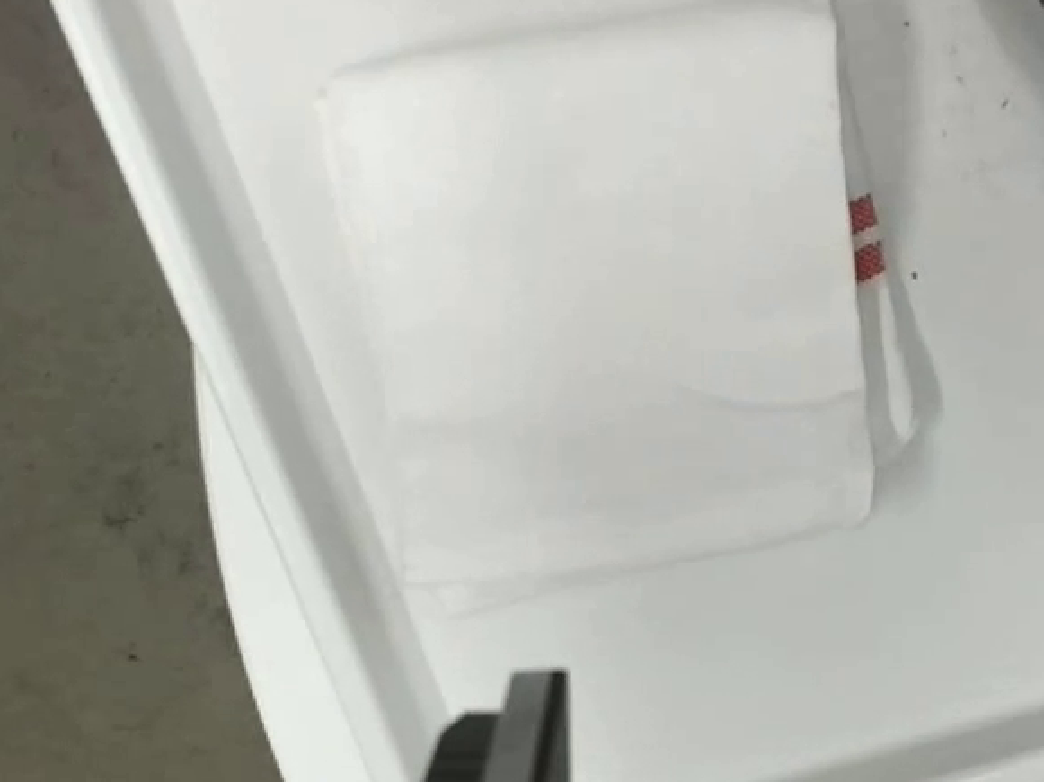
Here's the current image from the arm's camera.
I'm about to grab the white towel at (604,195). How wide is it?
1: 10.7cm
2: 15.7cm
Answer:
2: 15.7cm
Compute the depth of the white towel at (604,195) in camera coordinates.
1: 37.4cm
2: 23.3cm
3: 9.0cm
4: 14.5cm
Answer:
1: 37.4cm
